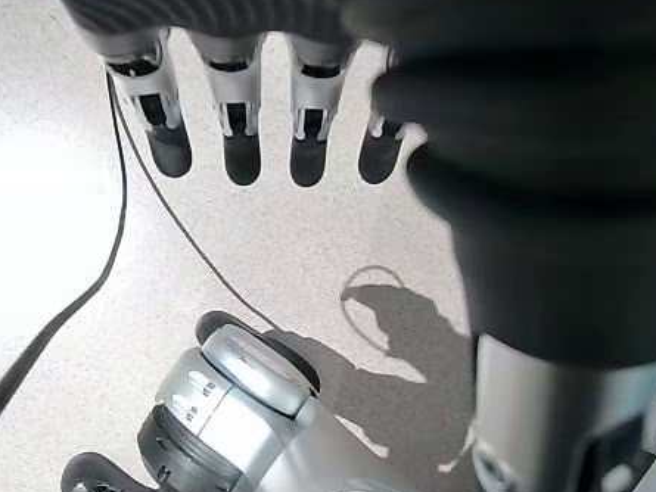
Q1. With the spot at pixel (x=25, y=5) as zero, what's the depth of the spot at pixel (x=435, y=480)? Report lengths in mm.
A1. 133 mm

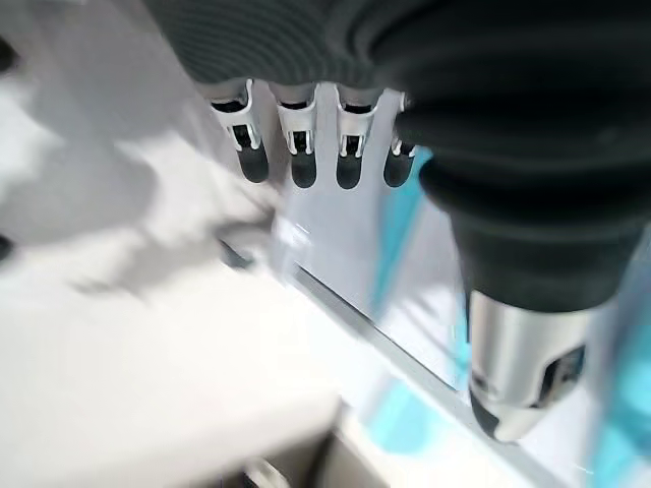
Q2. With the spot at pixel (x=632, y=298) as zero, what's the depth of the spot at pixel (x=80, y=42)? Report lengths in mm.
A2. 252 mm

